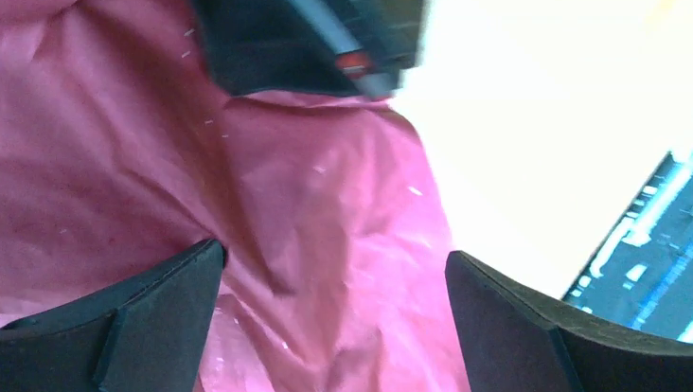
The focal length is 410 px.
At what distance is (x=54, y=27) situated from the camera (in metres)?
0.162

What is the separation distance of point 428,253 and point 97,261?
170mm

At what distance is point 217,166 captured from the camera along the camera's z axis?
0.195 meters

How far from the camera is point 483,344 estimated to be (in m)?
0.112

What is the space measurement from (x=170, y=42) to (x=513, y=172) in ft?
0.626

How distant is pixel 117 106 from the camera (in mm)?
176

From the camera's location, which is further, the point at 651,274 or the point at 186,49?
the point at 651,274

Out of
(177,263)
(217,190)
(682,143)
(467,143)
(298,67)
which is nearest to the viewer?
(177,263)

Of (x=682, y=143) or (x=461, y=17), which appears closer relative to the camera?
(x=461, y=17)

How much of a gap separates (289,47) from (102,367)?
111mm

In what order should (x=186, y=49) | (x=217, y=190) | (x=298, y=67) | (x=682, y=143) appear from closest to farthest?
(x=298, y=67), (x=186, y=49), (x=217, y=190), (x=682, y=143)

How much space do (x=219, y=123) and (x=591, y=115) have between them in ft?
0.675

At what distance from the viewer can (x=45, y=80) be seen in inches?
6.56

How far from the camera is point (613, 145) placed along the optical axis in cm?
24.8

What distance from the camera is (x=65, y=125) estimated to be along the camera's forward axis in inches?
6.83

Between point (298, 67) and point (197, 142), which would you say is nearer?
point (298, 67)

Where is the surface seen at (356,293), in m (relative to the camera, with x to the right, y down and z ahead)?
(0.005, 0.052, 0.220)

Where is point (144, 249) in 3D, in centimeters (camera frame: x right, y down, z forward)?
(-9.9, 2.6, 19.6)

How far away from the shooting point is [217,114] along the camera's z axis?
18.8 centimetres

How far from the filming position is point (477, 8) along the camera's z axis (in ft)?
0.660

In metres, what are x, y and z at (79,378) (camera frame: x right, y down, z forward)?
(-0.045, 0.031, 0.067)

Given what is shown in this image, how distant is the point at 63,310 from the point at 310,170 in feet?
0.422

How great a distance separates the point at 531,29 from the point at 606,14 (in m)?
0.044
